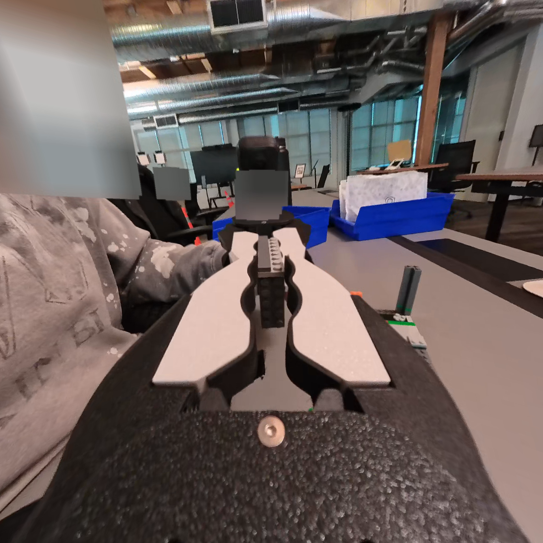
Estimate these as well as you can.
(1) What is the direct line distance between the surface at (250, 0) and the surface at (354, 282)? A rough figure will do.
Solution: 3.8 meters
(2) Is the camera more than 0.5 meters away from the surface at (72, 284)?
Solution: no
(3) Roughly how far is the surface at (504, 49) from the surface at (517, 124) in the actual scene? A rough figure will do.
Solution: 1.2 meters
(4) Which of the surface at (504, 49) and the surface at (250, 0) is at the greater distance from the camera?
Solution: the surface at (504, 49)
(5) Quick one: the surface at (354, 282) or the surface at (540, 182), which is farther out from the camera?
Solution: the surface at (540, 182)
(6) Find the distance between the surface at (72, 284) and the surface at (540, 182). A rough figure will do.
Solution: 2.5 meters
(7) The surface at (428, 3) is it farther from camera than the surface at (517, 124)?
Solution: no
